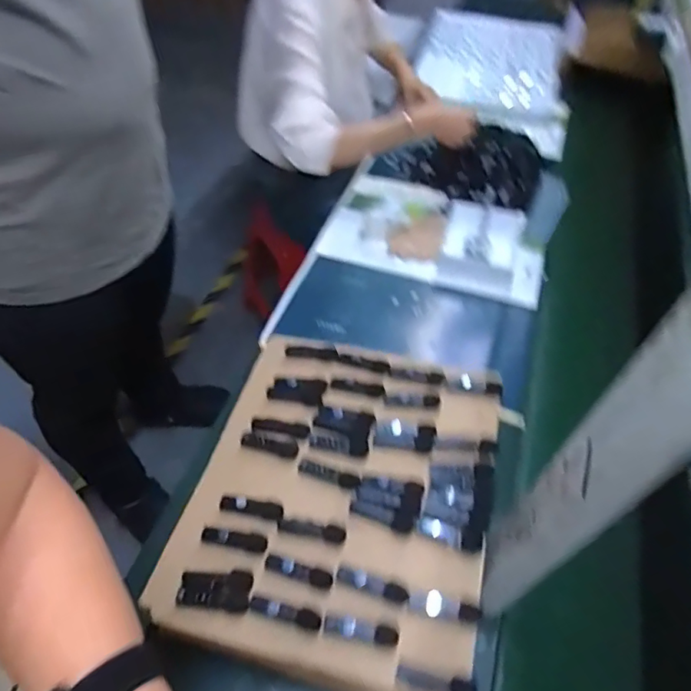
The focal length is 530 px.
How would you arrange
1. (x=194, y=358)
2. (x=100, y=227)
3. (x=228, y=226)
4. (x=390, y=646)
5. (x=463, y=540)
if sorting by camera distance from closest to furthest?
(x=390, y=646)
(x=463, y=540)
(x=100, y=227)
(x=194, y=358)
(x=228, y=226)

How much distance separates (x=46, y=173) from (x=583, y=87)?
1204 mm

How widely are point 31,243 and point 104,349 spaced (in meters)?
0.357

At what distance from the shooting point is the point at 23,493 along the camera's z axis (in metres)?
0.314

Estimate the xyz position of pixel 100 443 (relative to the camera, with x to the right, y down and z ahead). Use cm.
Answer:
(-51.0, 20.4, 110.5)

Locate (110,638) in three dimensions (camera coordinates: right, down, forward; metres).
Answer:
(-0.135, 0.168, 0.303)

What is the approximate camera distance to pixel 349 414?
596mm

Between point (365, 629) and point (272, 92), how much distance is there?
927 millimetres

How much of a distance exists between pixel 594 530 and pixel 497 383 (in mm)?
251

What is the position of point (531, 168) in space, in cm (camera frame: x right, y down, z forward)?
(39.6, -37.7, 112.9)

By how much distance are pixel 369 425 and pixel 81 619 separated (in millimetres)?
344

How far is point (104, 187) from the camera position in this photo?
0.672 metres

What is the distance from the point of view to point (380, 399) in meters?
0.611

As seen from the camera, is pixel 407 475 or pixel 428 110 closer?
pixel 407 475

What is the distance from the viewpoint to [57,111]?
0.589m

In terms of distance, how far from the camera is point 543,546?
0.428m

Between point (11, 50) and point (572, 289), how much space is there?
1044 mm

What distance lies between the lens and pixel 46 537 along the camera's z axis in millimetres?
310

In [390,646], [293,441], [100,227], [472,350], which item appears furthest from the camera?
[472,350]

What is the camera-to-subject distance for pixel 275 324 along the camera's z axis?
860mm

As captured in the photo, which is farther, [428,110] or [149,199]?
[428,110]

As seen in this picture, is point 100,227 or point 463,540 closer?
point 463,540

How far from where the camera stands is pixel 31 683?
28.1cm
